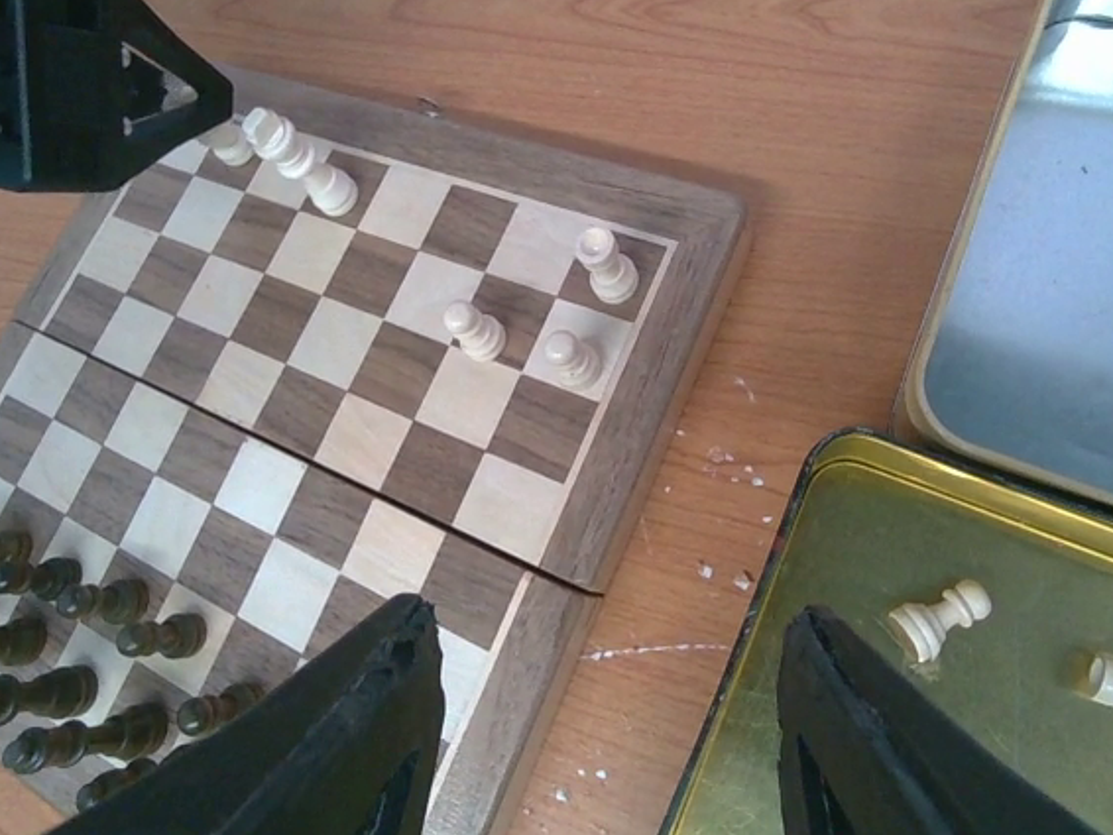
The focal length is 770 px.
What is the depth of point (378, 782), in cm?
7.5
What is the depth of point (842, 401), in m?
0.265
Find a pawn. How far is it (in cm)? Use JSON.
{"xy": [919, 625], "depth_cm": 22.4}
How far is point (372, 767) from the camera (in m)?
0.073
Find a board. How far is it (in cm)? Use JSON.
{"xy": [282, 317], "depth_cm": 30.0}
